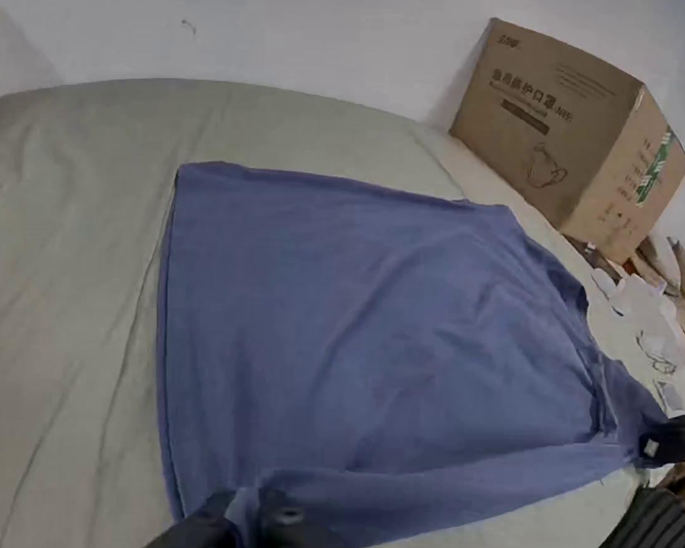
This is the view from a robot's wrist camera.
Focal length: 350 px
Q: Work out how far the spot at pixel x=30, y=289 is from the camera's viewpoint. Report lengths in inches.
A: It's 8.4 inches away.
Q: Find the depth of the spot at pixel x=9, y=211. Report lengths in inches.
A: It's roughly 10.8 inches from the lens.
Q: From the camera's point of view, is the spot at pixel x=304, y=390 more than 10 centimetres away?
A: yes
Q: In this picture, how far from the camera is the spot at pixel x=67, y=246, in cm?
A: About 26.3 centimetres.
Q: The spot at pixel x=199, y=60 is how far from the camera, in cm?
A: About 86.8 centimetres.
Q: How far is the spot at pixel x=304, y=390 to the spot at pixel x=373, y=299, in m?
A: Just about 0.129 metres.
